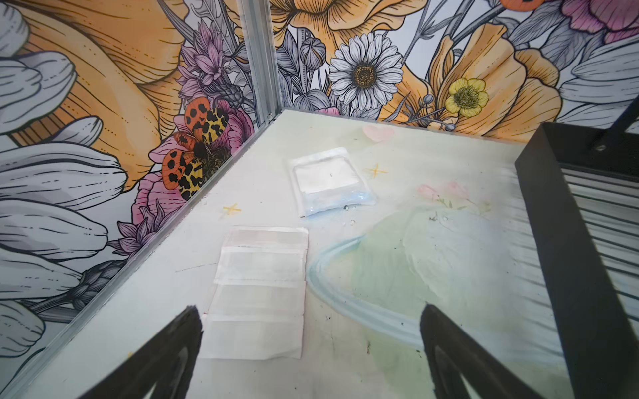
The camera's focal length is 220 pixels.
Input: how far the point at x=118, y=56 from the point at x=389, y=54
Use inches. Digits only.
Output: 14.3
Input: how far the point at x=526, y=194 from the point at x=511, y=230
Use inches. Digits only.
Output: 1.5
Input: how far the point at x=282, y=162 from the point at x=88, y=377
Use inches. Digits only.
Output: 10.6
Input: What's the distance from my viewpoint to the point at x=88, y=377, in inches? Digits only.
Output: 6.6
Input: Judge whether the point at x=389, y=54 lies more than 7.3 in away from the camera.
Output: Yes.
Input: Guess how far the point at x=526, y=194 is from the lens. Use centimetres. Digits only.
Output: 23.7
